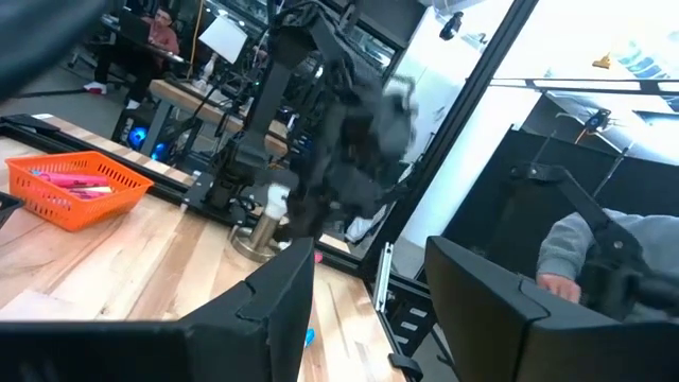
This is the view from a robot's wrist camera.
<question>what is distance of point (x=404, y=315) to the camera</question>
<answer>0.83 metres.</answer>
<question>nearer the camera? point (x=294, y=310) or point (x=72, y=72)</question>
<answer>Point (x=294, y=310).</answer>
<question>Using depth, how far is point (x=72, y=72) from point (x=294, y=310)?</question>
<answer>5.10 metres.</answer>
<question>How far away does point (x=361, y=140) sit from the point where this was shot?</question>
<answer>0.40 metres.</answer>
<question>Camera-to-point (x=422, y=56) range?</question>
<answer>3.90 metres.</answer>
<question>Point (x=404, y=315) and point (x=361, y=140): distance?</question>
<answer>0.58 metres.</answer>
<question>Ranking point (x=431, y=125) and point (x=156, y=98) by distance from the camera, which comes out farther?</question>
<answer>Point (x=431, y=125).</answer>
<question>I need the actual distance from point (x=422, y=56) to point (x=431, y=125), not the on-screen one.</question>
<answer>0.79 metres.</answer>
